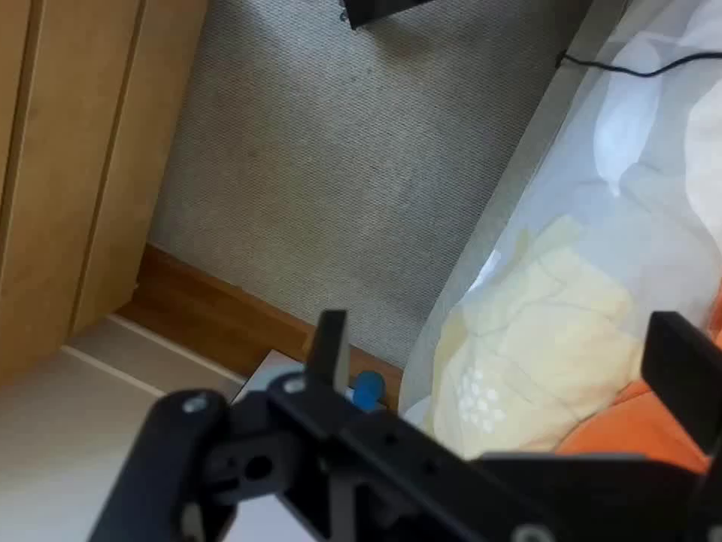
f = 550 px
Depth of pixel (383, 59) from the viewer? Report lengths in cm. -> 117.1 cm.
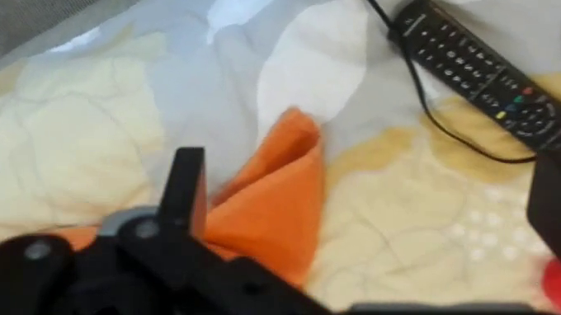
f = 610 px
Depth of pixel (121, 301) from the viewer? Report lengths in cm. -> 11.4 cm.
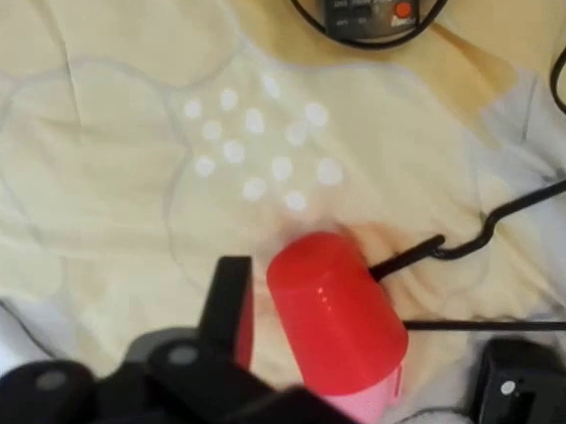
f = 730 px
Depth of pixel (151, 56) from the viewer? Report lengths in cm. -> 41.2 cm.
